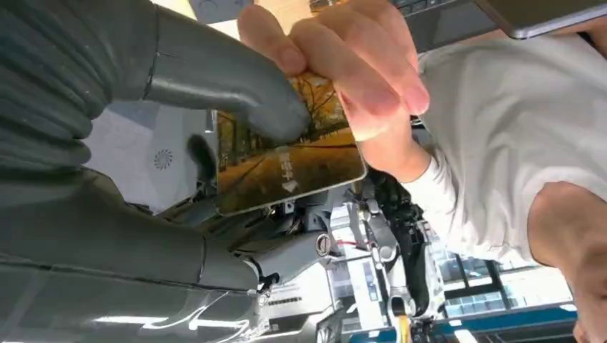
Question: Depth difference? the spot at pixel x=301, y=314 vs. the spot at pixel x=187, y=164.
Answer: approximately 5.87 m

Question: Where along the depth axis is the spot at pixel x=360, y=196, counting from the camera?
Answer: approximately 1.87 m

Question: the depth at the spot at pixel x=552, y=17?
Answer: approximately 0.12 m

